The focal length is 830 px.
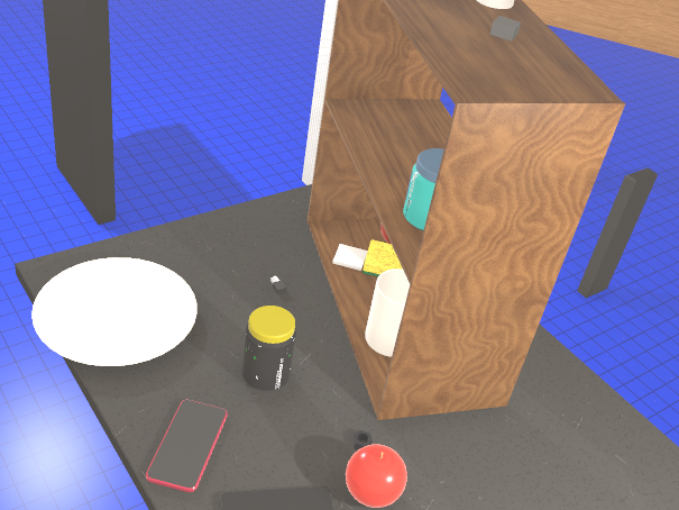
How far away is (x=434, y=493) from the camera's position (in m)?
1.152

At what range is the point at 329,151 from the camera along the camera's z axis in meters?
1.503

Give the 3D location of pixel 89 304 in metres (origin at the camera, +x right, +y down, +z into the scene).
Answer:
(-0.401, 0.080, 1.340)

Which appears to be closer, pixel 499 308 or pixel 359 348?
pixel 499 308

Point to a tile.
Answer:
(350, 256)

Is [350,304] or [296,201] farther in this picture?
[296,201]

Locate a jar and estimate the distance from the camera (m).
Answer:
(268,347), 1.193 m

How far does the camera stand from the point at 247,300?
1406 mm

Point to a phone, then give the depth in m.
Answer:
[186,446], 1.147 m

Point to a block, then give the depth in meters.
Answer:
[505,28], 1.062 meters

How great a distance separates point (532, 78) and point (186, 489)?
68.1cm

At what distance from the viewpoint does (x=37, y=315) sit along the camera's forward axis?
128.6 cm

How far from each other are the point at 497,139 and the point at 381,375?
19.22 inches

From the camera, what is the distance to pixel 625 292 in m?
2.713

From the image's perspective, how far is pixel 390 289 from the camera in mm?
1359

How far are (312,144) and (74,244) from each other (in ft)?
2.771

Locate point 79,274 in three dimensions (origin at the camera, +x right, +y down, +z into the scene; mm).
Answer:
(-429, 32, 1375)

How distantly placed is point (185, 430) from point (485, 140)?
0.577 m

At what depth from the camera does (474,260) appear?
1074mm

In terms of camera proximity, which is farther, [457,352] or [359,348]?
[359,348]

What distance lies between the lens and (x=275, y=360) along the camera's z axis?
3.969 feet
